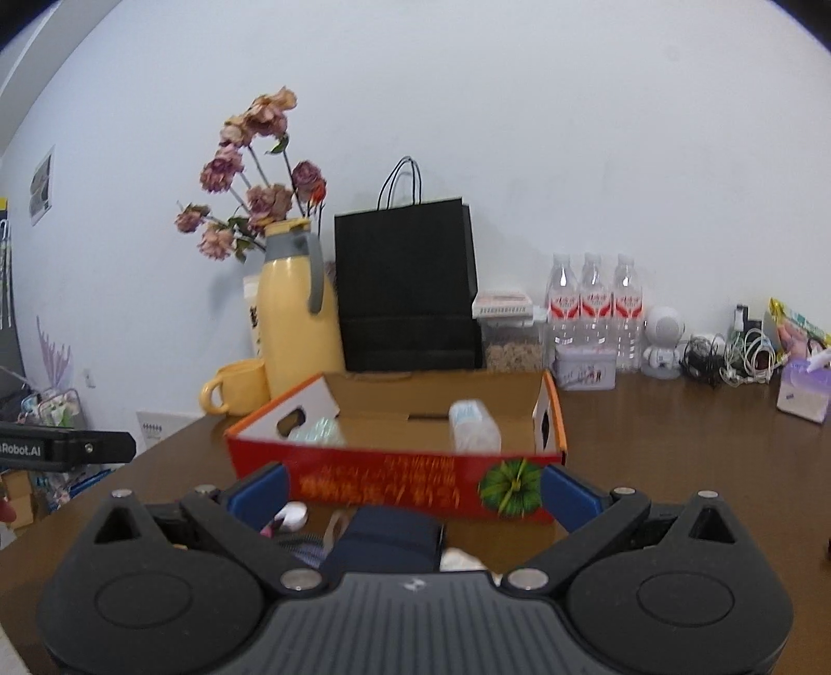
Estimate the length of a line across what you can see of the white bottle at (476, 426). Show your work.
Real size ≈ 4.8 cm
Edges: (449, 426), (498, 426)
Apparent size = 498 − 449 = 49 px
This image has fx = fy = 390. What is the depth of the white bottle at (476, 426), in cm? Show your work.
Depth = focal length × real size ÷ apparent size = 390 × 4.8 ÷ 49 = 38.2 cm
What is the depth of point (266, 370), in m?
0.637
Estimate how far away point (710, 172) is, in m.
0.532
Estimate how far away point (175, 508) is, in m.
0.078
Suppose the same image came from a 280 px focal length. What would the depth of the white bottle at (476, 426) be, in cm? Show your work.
Depth = focal length × real size ÷ apparent size = 280 × 4.8 ÷ 49 = 27.4 cm
